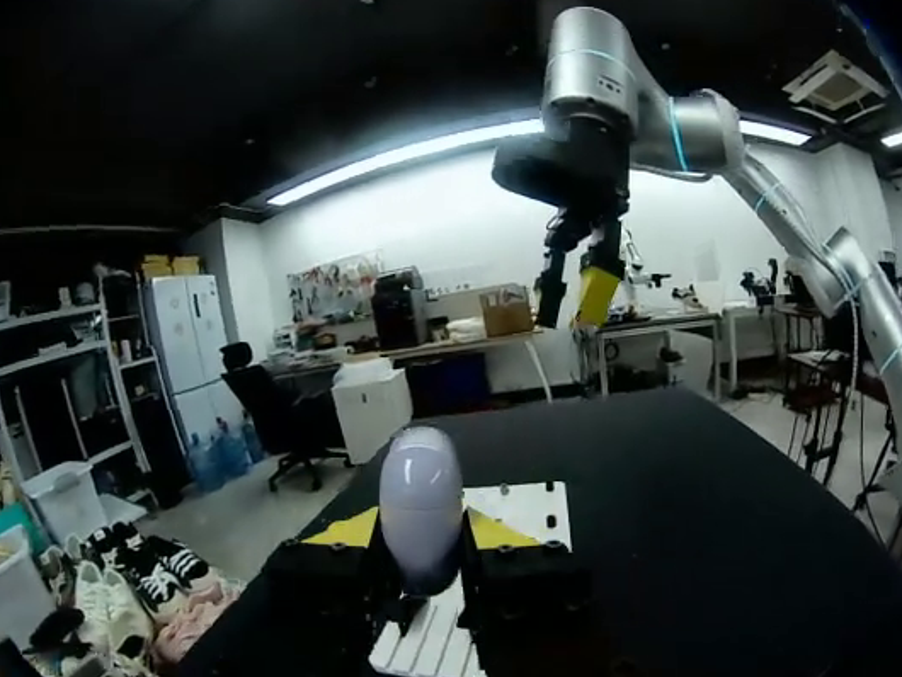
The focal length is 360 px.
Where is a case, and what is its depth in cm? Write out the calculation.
Location: (421, 495)
Edges: (378, 512), (462, 512)
Apparent size = 462 - 378 = 84 px
Physical size ≈ 2.2 cm
Distance = focal length * physical size / apparent size = 360 * 2.2 / 84 = 9.4 cm
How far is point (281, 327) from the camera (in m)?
3.80
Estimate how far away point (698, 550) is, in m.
0.24
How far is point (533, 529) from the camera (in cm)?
35.6
